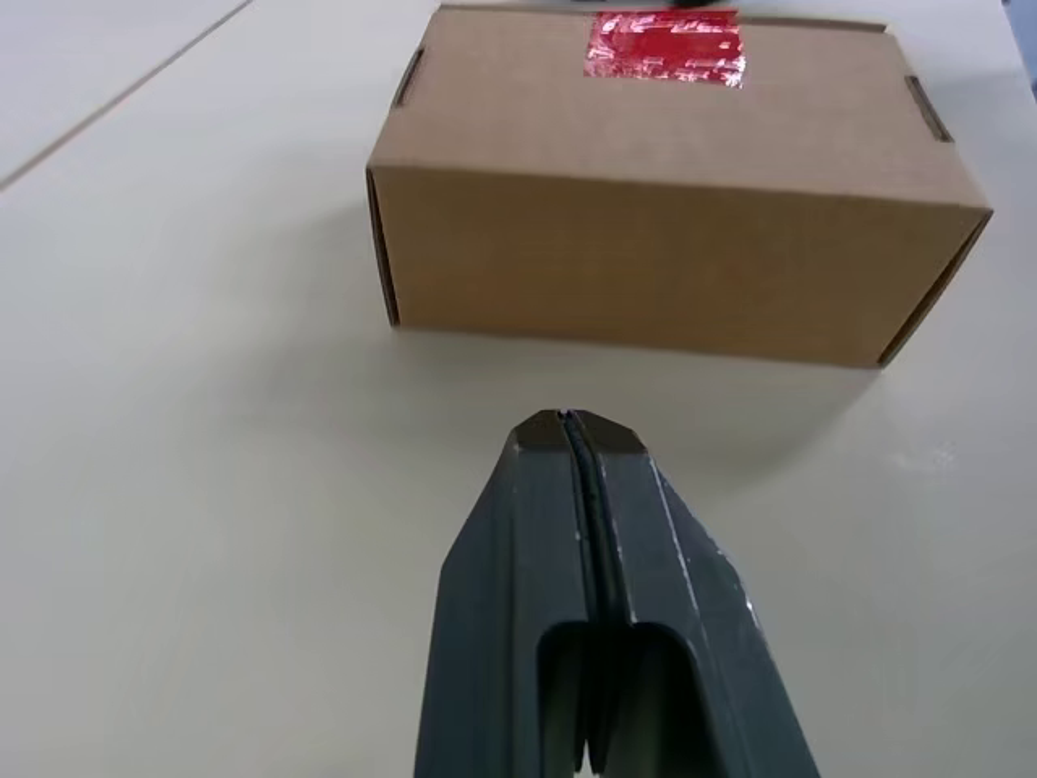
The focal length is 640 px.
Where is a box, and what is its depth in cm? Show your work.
Position in the image: (673, 185)
Edge pixels: (373, 151), (988, 205)
Span in the image = √((988 - 373)² + (205 - 151)²) = 617 px
Real span ≈ 15.6 cm
Distance = focal length × real span / span in the image = 640 × 15.6 / 617 = 16.2 cm
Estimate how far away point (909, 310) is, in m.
0.184
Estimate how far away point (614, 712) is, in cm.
6.3
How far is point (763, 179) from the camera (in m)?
0.161
